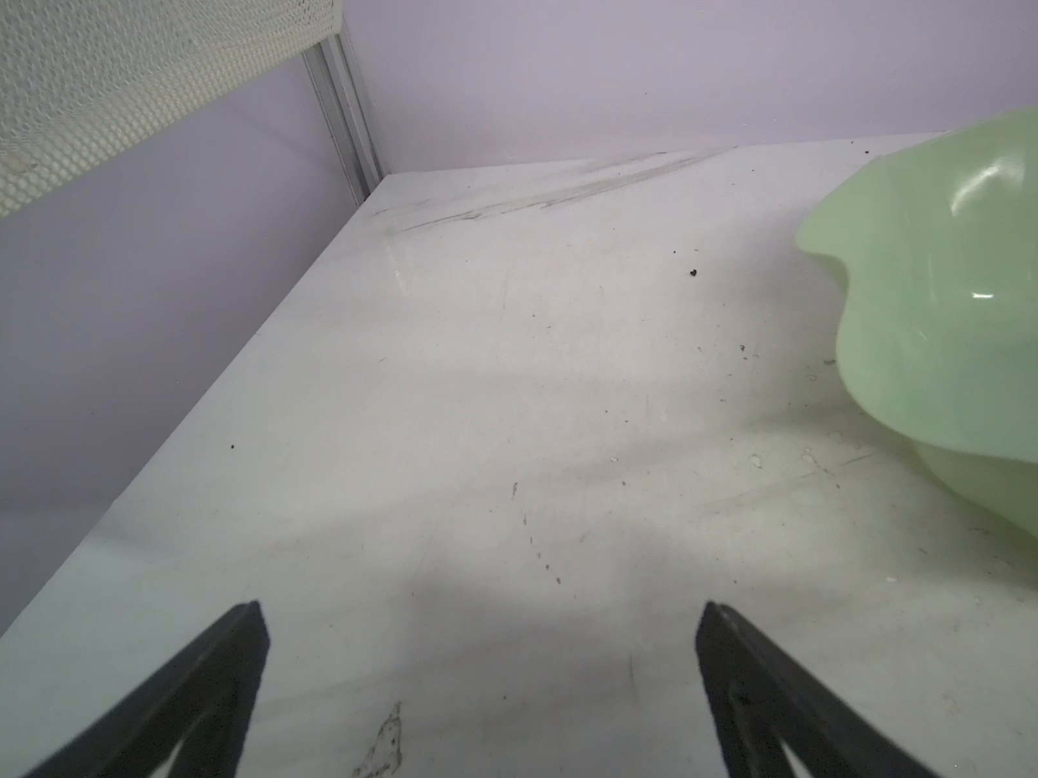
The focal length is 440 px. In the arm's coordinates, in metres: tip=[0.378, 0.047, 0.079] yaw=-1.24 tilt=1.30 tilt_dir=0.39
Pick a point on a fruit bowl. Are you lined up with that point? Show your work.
Fruit bowl: at (965, 238)
Spot straight below the gripper: (520, 714)
Offset right in the image ≈ 0.207 m
Offset up in the image ≈ 0.140 m
Image right, in the arm's axes = (cos(yaw), sin(yaw)) = (cos(-1.24), sin(-1.24)) = (0.325, -0.946)
Image up, in the arm's axes = (-sin(yaw), cos(yaw)) = (0.946, 0.325)
Move = offset right × image right + offset up × image up = 0.207 × (0.325, -0.946) + 0.140 × (0.946, 0.325) = (0.200, -0.150) m
New position = tip + move = (0.378, 0.047) + (0.200, -0.150) = (0.578, -0.103) m
Length of the move = √(0.200² + (-0.150)²) = 0.250 m
Lined up (within 0.02 m)? 0.250 ≥ 0.02, so no
